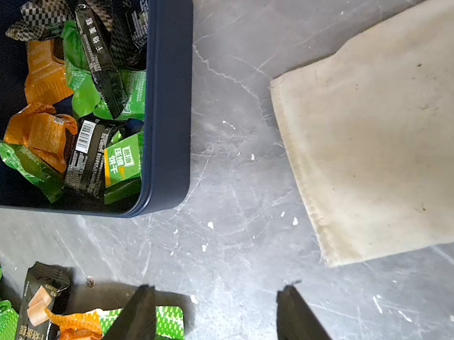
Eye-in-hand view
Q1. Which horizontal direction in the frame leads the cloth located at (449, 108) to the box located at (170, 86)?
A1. left

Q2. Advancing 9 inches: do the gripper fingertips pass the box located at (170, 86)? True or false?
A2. True

